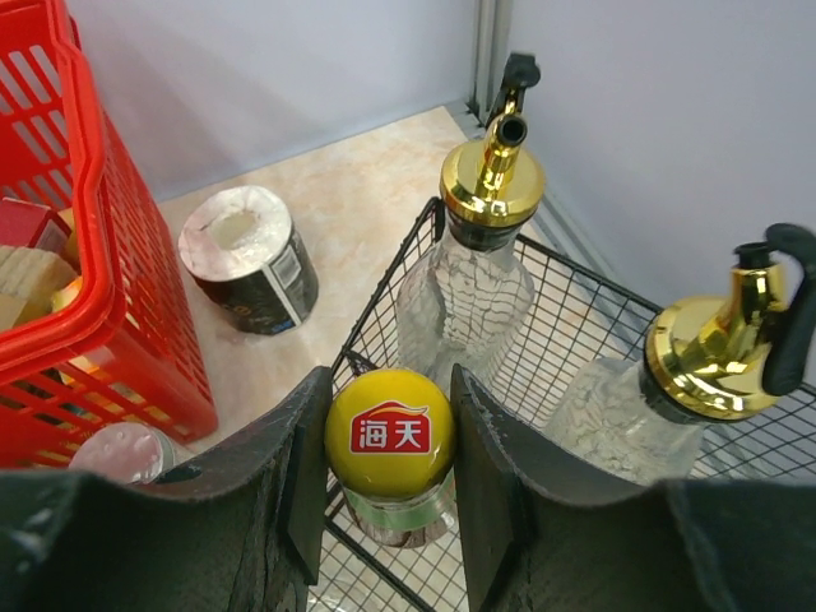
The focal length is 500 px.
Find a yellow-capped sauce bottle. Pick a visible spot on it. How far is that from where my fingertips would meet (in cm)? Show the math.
Where the fingertips would meet: at (395, 378), depth ≈ 14.9 cm
Yellow-capped sauce bottle: at (389, 423), depth ≈ 11.9 cm
Forward = object depth - fingertip depth = 11.9 - 14.9 = -3.0 cm
Right of the fingertips ≈ -0.1 cm
Down from the fingertips ≈ 0.7 cm
Straight-line distance = √(forward² + right² + down²) = √((-3.0)² + (-0.1)² + 0.7²) = 3.1 cm
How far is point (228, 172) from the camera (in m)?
0.605
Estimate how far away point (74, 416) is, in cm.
30.5
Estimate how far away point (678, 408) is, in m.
0.138
